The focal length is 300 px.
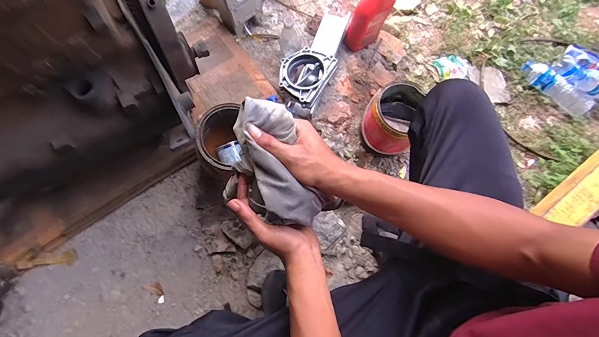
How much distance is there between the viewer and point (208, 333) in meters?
0.400

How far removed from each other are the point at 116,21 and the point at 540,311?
745 millimetres

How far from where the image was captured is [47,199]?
2.481 ft

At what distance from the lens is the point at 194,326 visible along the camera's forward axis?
414 mm

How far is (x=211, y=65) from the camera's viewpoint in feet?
3.006

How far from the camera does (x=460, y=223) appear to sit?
0.358m

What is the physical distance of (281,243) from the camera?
1.264 feet

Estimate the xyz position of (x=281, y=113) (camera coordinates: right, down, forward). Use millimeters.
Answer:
(-22, -69, 382)

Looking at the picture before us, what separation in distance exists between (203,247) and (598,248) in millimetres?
749

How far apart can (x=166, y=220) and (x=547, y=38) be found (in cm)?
133.9

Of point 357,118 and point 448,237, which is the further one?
point 357,118

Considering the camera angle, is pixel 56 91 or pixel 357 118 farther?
pixel 357 118

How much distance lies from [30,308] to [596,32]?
1863mm

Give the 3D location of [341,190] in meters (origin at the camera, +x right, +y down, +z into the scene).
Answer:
(0.054, 0.029, 0.388)

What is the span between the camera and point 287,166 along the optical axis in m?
0.381

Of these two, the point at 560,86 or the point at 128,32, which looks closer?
the point at 128,32

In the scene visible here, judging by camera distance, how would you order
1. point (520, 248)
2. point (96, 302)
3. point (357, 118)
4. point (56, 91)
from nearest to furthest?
point (520, 248), point (56, 91), point (96, 302), point (357, 118)

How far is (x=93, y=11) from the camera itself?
1.524ft

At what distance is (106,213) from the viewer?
78.7cm

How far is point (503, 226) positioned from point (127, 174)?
0.824 meters

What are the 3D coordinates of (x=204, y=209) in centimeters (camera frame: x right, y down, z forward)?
(-25.3, 10.9, 81.3)

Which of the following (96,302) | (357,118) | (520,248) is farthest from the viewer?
(357,118)

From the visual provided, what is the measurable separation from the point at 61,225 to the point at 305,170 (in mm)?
718
